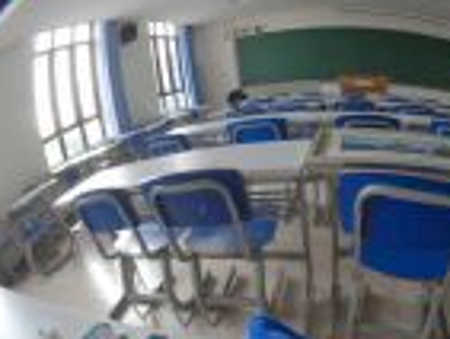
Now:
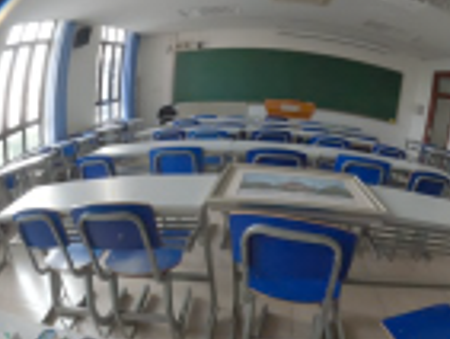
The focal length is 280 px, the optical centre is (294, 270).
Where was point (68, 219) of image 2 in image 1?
[138, 197]
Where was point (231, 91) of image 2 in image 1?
[300, 70]
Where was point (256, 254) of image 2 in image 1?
[371, 222]
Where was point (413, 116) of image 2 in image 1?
out of view
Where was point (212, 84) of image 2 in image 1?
[278, 66]
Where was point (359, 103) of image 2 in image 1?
[430, 76]
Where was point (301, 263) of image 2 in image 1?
[424, 232]
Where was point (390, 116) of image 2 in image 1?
out of view
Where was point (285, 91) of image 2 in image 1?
[355, 67]
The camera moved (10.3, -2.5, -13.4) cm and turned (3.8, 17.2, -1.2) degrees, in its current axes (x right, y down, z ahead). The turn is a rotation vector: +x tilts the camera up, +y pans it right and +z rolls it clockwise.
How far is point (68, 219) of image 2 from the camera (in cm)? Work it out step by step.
Same point in image 1: (138, 197)
Lens distortion: too large to triangulate
Estimated depth ≈ 81.6 cm
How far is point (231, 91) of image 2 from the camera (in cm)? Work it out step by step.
Same point in image 1: (300, 70)
Lens distortion: too large to triangulate
Estimated depth ≈ 522.7 cm
